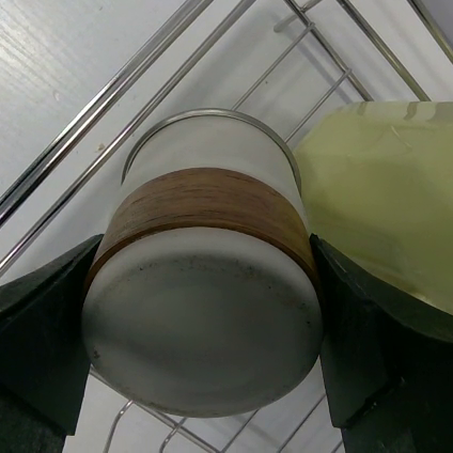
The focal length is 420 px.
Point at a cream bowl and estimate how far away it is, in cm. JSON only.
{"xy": [204, 294], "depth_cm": 9.9}
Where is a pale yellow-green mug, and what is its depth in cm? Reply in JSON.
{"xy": [417, 198], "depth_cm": 12.5}
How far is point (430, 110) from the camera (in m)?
0.144
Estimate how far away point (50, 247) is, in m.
0.208
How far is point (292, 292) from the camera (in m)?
0.100
